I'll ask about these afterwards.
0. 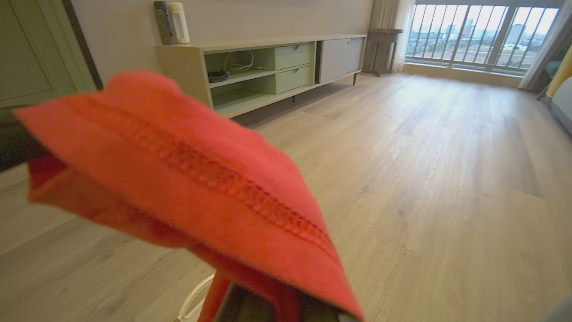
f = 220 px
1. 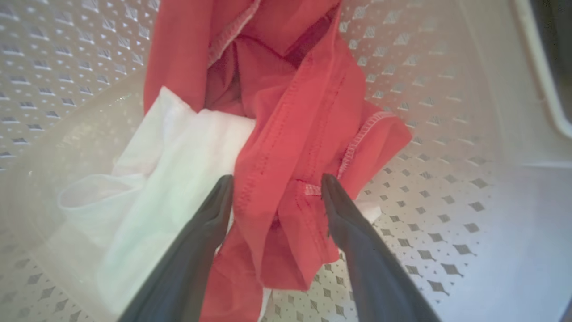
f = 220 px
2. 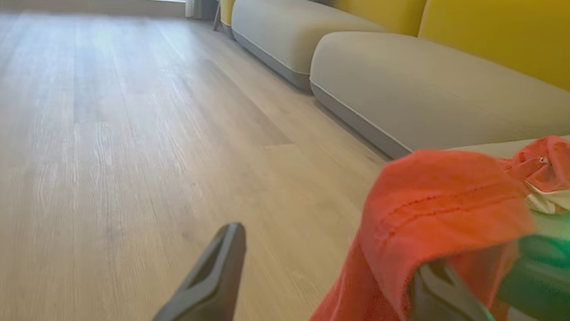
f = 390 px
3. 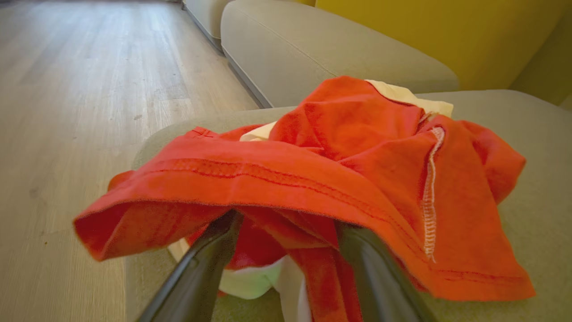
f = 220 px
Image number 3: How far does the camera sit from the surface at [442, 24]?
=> 0.82 m.
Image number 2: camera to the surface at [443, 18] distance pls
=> 1.92 m.
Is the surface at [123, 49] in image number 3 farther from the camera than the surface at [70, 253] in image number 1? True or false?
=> True.
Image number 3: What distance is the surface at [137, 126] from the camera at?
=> 0.85 m.
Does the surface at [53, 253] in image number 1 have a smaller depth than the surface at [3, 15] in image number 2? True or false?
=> True.
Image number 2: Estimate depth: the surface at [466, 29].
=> 1.80 m.
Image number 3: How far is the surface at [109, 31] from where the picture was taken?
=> 1.68 m.
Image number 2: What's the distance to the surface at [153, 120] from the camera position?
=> 1.61 m.
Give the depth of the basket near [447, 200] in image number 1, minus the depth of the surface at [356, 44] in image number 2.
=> -1.52 m.
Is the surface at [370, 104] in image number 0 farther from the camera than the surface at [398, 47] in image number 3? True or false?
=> True.
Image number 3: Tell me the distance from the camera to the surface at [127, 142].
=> 0.78 m.
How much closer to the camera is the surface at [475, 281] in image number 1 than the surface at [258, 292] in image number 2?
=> 0.72 m.
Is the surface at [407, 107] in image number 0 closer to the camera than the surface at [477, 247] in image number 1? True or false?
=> False.
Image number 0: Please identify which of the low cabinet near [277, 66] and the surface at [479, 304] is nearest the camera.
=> The surface at [479, 304].
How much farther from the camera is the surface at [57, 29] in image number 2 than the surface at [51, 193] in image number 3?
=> 2.27 m.
